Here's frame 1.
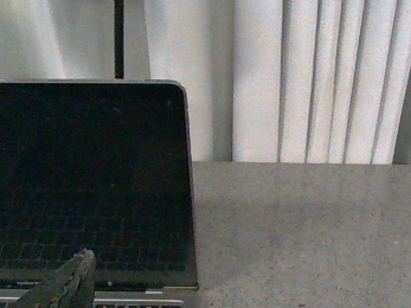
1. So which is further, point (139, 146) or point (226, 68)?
point (226, 68)
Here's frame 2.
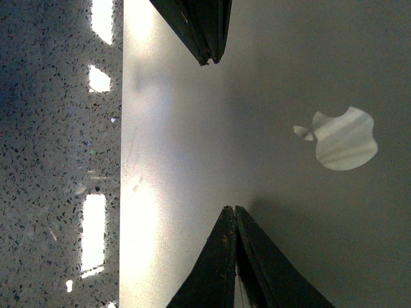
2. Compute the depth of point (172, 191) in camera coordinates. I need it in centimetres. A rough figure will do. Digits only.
12
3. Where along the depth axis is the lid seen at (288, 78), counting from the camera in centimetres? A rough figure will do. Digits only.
12
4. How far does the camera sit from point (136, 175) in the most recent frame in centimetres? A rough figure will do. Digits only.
13
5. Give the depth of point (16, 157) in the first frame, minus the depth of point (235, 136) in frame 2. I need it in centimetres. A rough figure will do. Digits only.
22
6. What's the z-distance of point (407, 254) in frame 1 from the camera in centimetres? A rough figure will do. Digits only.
47
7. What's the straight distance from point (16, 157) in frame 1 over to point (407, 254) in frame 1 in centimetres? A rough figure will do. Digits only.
38
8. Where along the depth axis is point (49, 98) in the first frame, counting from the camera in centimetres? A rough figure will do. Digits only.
31
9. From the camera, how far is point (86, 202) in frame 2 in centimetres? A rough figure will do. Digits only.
14
